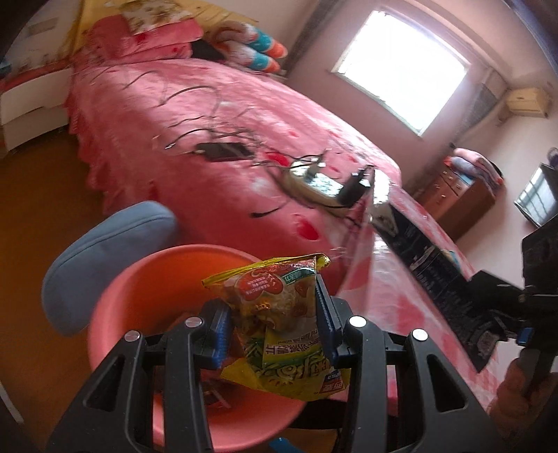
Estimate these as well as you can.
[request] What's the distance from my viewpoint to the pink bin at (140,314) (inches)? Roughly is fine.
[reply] Estimated at 7 in.
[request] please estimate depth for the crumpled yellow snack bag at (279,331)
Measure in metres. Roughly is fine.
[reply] 0.09 m or so.
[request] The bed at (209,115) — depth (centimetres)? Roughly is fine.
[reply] Its depth is about 53 cm.
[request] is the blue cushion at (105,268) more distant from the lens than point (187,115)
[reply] no
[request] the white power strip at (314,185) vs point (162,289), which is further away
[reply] The white power strip at (314,185) is further.
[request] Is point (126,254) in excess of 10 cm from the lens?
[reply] yes
